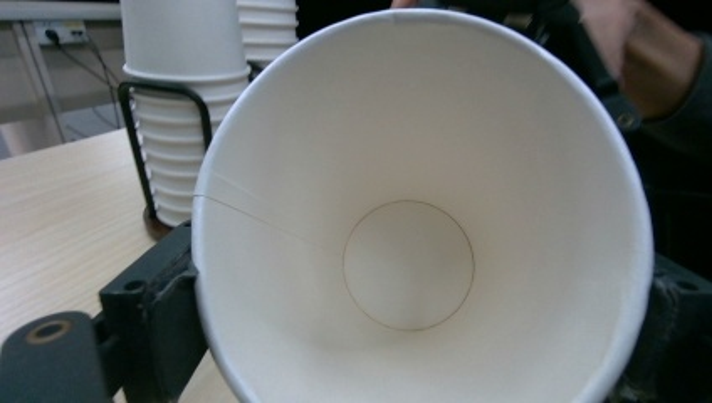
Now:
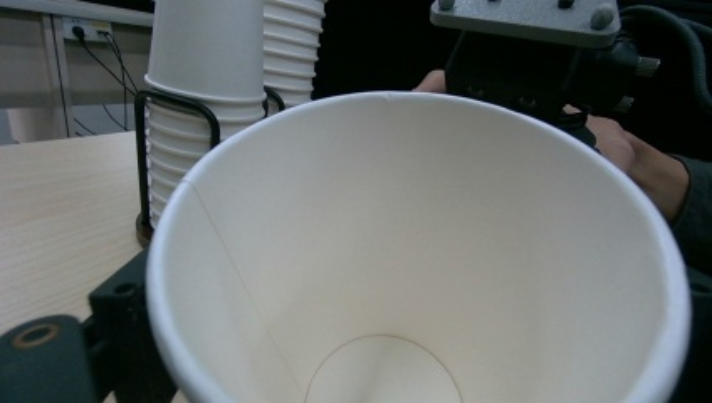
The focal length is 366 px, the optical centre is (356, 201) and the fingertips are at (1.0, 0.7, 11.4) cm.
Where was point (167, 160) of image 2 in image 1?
[161, 150]
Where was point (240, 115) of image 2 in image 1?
[228, 92]
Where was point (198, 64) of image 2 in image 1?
[175, 46]
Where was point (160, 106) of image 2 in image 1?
[144, 95]
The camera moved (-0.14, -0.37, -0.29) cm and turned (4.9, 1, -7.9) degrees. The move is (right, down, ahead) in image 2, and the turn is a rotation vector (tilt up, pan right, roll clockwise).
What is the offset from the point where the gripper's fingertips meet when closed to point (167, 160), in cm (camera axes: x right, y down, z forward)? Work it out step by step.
Same point in image 1: (161, 150)
Lens distortion: small
Corrected for the turn = (161, 150) rotated by (-4.9, -1, 7.9) degrees = (162, 155)
Disparity in x = 162 − 167 = -5 px, too small to triangulate
Estimated depth ≈ 26.7 cm
Right of the camera ≈ -13.9 cm
Down from the camera ≈ -3.1 cm
Offset = (right, down, depth) − fingertips = (-13.9, -3.1, 26.7) − (1.0, 0.7, 11.4) = (-14.9, -3.8, 15.3) cm
Would closing now pinch that exact spot? no
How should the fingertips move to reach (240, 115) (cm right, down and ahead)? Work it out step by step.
Same point in image 1: (228, 92)
Lens distortion: small
Corrected for the turn = (228, 92) rotated by (-4.9, -1, 7.9) degrees = (238, 108)
Disparity in y = 108 − 115 = -7 px, too small to triangulate
Estimated depth ≈ 26.6 cm
Right of the camera ≈ -8.4 cm
Down from the camera ≈ -6.4 cm
Offset = (right, down, depth) − fingertips = (-8.4, -6.4, 26.6) − (1.0, 0.7, 11.4) = (-9.4, -7.1, 15.2) cm
Would closing now pinch that exact spot? no
